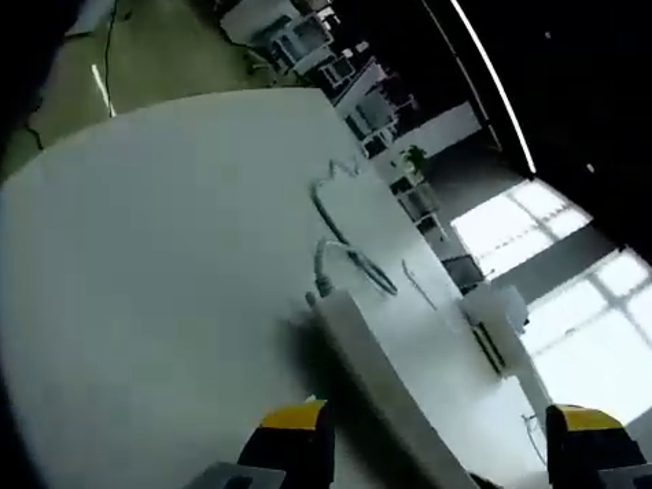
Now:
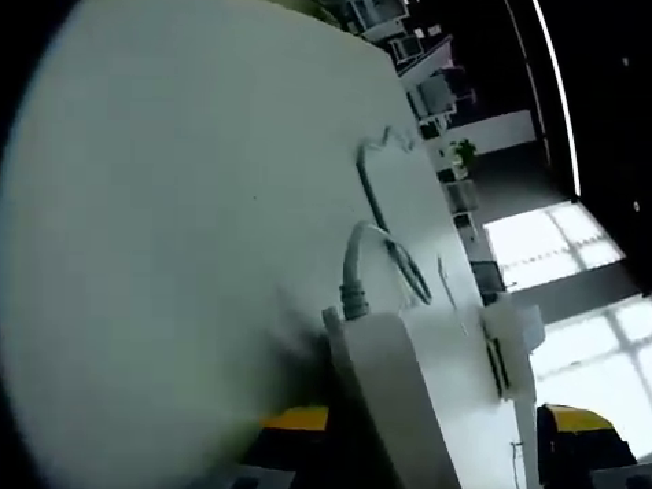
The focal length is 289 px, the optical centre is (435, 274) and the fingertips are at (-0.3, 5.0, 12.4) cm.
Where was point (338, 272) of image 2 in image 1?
[310, 273]
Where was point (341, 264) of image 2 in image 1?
[312, 268]
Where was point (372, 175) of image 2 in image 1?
[326, 203]
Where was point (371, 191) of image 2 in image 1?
[328, 217]
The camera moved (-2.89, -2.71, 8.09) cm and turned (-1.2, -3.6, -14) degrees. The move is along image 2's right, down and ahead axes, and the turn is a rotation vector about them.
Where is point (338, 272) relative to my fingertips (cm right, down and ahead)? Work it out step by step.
Match in image 1: (310, 273)
Lens distortion: too large to triangulate
Estimated depth: about 17.7 cm
Right of the camera: about -6.2 cm
Down from the camera: about -0.1 cm
From the fingertips = (right, down, depth) - fingertips = (-6.2, -0.1, 17.7) - (-0.3, 5.0, 12.4) = (-5.9, -5.1, 5.3) cm
Would the fingertips close on that exact spot? no
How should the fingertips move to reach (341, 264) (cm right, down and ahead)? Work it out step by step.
Match in image 1: (312, 268)
Lens distortion: too large to triangulate
Estimated depth: about 18.4 cm
Right of the camera: about -6.2 cm
Down from the camera: about -0.7 cm
From the fingertips = (right, down, depth) - fingertips = (-6.2, -0.7, 18.4) - (-0.3, 5.0, 12.4) = (-5.9, -5.7, 6.0) cm
Would the fingertips close on that exact spot? no
